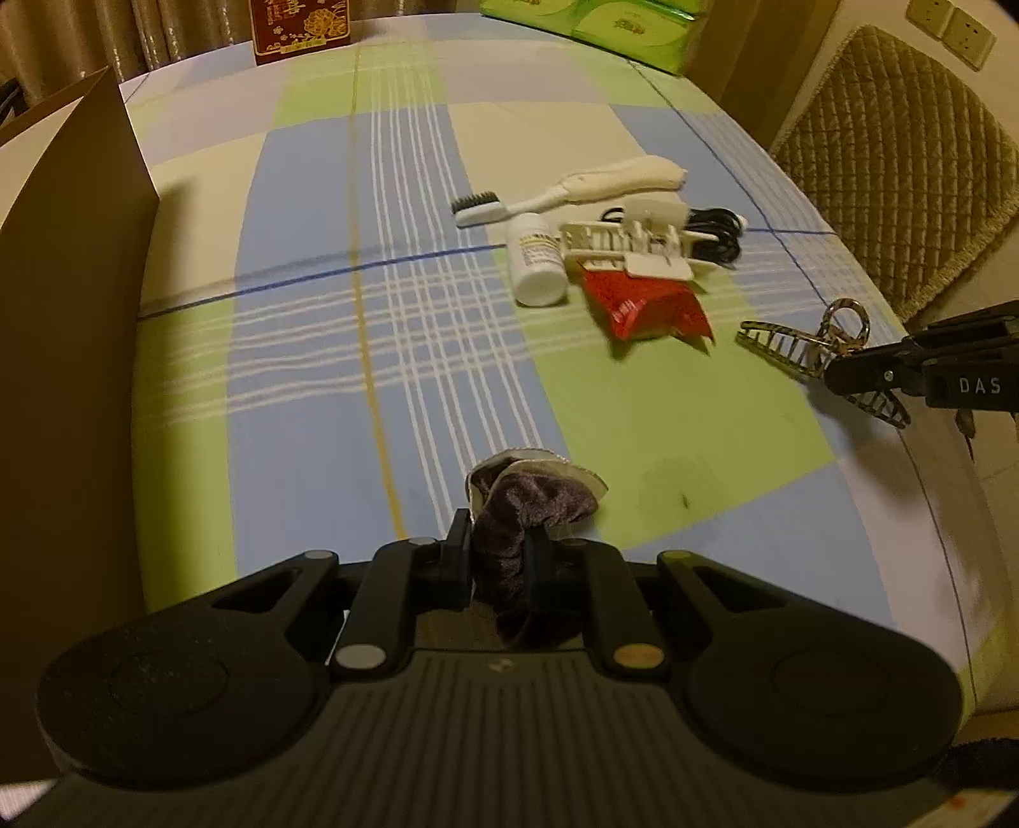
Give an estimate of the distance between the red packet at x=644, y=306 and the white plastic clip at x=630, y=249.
Estimated: 0.033 m.
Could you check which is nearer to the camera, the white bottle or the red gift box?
The white bottle, it seems.
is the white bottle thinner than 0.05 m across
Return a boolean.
True
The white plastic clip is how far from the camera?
The camera is 0.221 m from the white plastic clip.
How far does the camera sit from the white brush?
Its depth is about 0.271 m.
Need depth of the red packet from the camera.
0.211 m from the camera.
